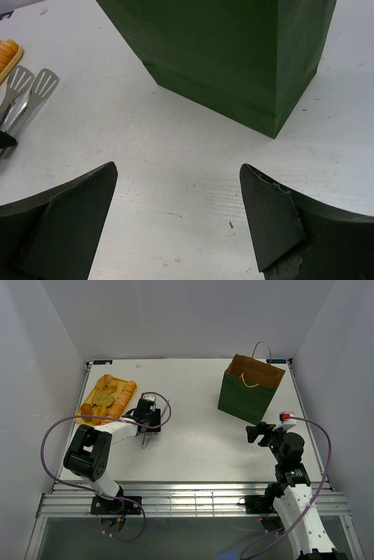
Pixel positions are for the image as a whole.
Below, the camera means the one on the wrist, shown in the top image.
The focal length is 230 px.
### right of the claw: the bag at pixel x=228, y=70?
yes

